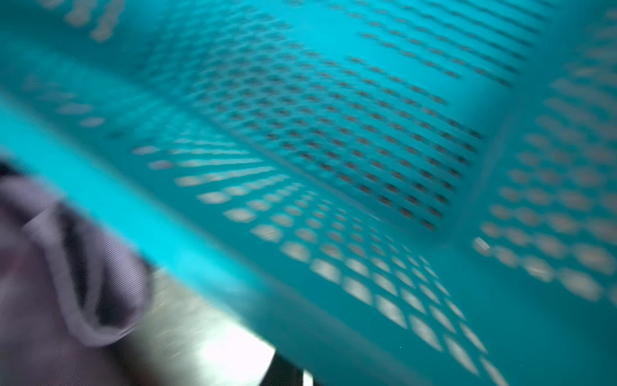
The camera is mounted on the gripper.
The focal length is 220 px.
deeper object, the surface at x=90, y=278 vs the surface at x=315, y=96: the surface at x=90, y=278
deeper object, the surface at x=110, y=258 vs the surface at x=222, y=59: the surface at x=110, y=258
deeper object, the surface at x=114, y=352 vs the surface at x=346, y=61: the surface at x=114, y=352
